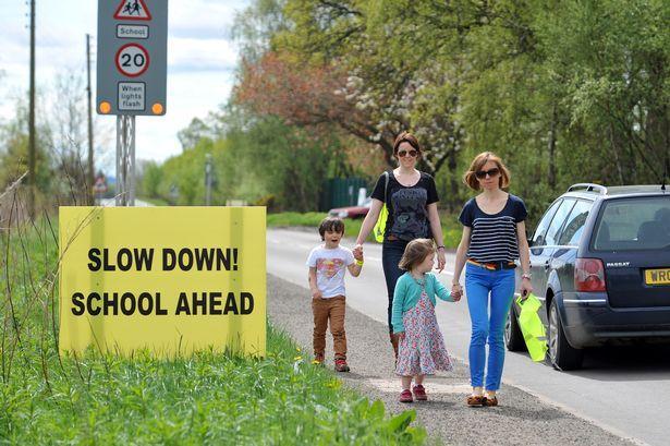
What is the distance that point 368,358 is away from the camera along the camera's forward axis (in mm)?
21953

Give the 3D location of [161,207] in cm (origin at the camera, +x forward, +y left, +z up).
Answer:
(1898, 124, 11)

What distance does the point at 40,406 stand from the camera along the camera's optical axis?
49.4 ft

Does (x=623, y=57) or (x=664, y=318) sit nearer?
(x=664, y=318)

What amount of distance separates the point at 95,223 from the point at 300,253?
47045mm

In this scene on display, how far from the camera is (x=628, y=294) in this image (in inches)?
802

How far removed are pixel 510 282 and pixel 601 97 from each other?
3338 centimetres

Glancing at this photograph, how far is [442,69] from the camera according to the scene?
225ft

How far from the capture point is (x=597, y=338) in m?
20.3

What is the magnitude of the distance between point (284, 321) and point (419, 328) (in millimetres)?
11839

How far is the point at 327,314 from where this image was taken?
2052 cm

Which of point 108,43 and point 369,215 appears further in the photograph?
point 108,43

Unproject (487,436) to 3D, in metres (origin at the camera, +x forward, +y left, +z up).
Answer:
(14.56, -0.84, -1.17)

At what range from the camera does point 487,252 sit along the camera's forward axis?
17.4m

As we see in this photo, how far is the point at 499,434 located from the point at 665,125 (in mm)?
39283

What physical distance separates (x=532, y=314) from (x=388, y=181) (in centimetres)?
254

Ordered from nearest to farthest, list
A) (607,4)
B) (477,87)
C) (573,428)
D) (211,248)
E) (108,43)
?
(573,428) → (211,248) → (108,43) → (607,4) → (477,87)

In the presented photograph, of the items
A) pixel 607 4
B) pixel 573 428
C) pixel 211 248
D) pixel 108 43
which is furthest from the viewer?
pixel 607 4

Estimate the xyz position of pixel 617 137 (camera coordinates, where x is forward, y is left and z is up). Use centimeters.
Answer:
(5497, -585, 176)

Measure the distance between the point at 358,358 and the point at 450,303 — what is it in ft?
43.1

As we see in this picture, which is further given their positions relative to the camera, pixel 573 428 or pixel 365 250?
pixel 365 250

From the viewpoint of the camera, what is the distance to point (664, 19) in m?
49.3

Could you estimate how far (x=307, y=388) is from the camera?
1517 cm
